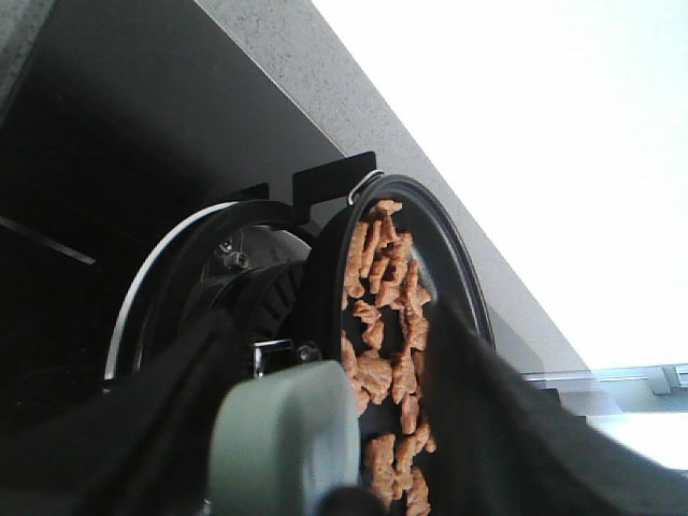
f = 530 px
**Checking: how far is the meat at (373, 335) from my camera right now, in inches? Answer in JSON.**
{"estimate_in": 8.8}

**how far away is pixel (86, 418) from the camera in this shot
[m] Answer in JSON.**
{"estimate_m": 0.073}

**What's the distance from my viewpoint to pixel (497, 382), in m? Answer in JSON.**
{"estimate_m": 0.091}

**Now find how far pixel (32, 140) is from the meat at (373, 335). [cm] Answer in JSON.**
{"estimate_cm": 14.8}

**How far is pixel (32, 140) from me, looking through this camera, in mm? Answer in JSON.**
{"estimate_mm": 186}

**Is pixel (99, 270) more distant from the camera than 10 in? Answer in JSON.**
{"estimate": false}

